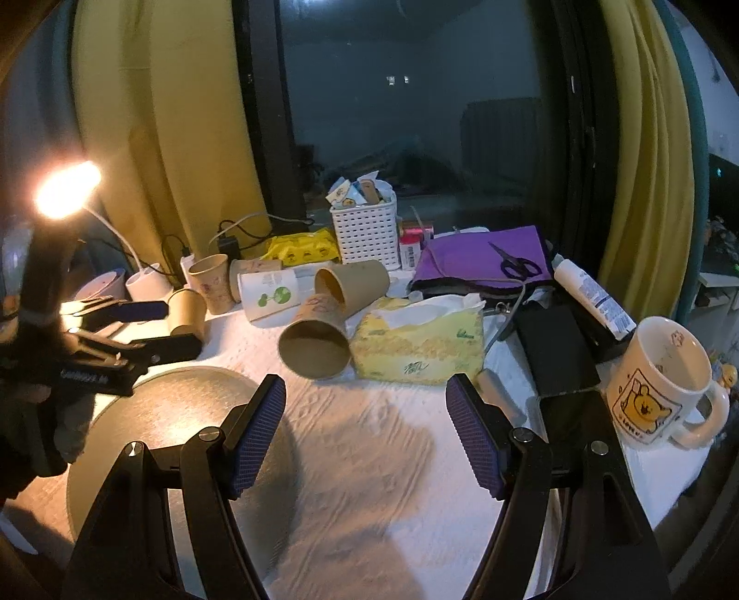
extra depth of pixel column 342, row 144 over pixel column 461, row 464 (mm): 351
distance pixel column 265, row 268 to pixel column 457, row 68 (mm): 667
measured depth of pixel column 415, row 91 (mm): 518
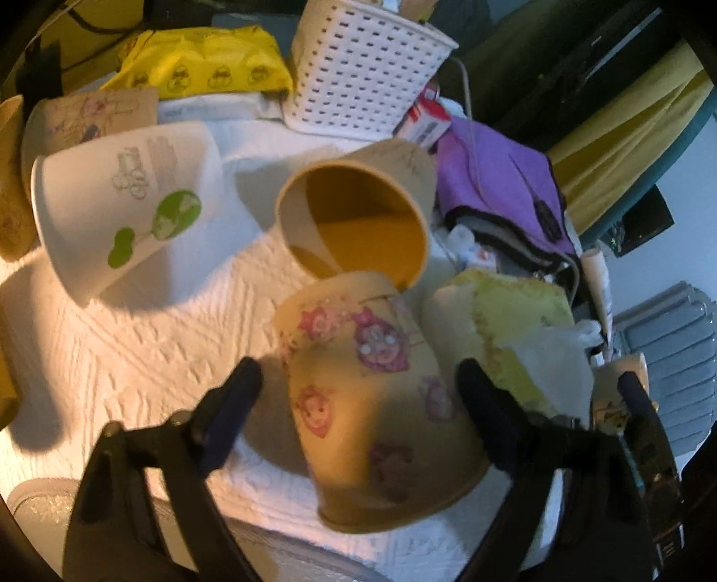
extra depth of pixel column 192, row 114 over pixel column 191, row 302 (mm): 26
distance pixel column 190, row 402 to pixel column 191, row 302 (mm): 48
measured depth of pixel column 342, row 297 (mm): 92
